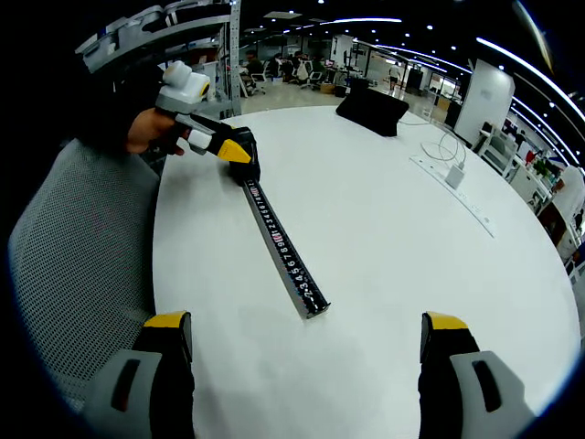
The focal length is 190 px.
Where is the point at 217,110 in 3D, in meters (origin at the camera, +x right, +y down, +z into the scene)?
(-0.479, -0.655, 0.901)

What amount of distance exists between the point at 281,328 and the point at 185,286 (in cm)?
12.3

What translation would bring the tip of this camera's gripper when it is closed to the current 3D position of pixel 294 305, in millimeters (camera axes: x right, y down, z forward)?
(-10, 23, 64)

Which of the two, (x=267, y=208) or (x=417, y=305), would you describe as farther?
(x=267, y=208)

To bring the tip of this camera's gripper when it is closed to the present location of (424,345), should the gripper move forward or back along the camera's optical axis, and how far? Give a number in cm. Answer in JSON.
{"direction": "back", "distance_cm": 6.2}

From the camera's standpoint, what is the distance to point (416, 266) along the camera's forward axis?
22.3cm

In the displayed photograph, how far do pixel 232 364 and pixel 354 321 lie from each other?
131 millimetres

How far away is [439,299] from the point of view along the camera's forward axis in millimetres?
190

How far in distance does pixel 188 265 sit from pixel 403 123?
87.4cm

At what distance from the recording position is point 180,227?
0.820 ft

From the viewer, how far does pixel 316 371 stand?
14.4cm

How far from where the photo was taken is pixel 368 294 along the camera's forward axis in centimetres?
19.9

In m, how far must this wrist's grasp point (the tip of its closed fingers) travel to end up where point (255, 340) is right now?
0.08

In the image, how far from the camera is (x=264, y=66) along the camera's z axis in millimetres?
3364

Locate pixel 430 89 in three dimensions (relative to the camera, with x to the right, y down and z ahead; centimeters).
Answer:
(393.8, -411.9, 382.4)

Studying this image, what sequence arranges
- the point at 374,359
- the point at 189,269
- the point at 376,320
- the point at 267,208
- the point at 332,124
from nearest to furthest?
the point at 374,359
the point at 376,320
the point at 189,269
the point at 267,208
the point at 332,124

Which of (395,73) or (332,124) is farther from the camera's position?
(395,73)

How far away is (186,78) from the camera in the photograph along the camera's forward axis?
17.6 cm

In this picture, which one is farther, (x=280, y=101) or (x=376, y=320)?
(x=280, y=101)

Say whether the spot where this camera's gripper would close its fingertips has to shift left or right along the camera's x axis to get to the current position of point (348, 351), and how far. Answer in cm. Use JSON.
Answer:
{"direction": "right", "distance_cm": 4.3}

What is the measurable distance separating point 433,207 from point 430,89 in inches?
256.90

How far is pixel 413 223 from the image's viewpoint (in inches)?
10.81

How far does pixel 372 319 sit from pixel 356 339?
0.03 m

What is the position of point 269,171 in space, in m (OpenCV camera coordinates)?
(-0.057, -0.097, 0.343)

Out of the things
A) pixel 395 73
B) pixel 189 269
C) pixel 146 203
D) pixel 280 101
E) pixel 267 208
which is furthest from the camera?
pixel 395 73

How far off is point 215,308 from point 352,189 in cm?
27.1

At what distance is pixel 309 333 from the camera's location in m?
0.17
